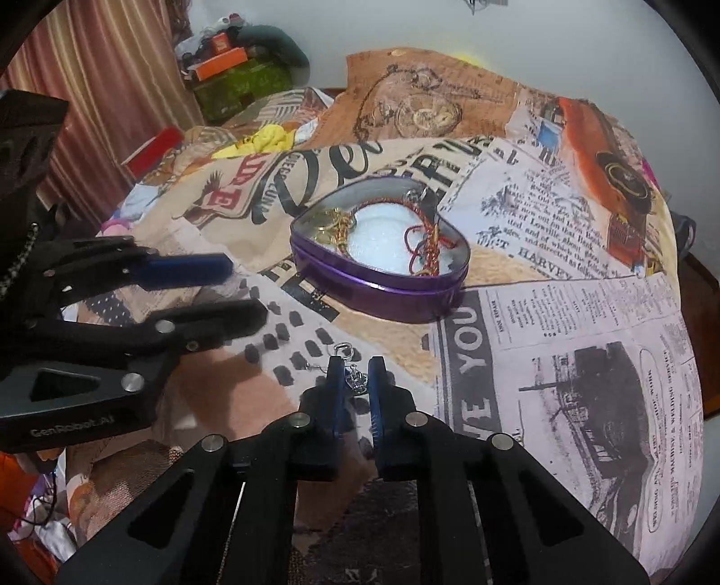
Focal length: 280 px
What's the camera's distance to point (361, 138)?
Approximately 46.2 centimetres.
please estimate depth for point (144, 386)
The camera is 6.2 centimetres from point (144, 386).
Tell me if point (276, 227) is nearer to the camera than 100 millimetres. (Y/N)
N
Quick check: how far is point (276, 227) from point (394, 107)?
My estimate is 40.1 centimetres.
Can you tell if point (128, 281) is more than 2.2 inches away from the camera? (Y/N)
Y
